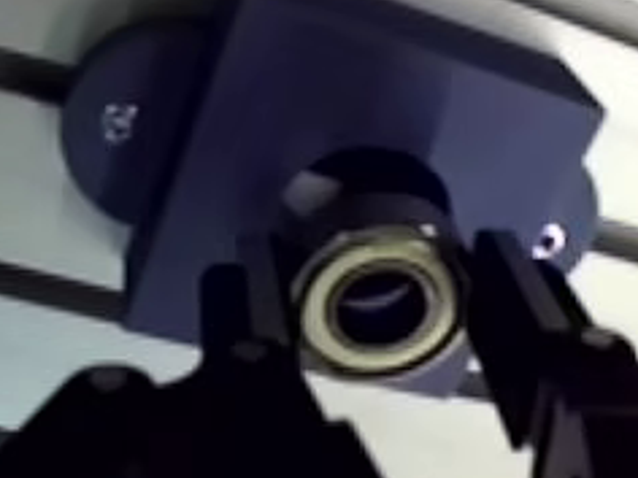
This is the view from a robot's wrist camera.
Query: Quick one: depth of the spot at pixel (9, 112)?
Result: That's 8.0 inches.
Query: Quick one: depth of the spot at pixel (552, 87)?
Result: That's 7.7 inches.
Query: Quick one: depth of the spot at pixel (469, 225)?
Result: That's 8.0 inches.
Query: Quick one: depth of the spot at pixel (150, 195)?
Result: That's 8.0 inches.
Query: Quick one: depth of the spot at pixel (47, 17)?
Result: That's 7.6 inches.
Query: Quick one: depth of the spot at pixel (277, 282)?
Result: That's 6.3 inches.
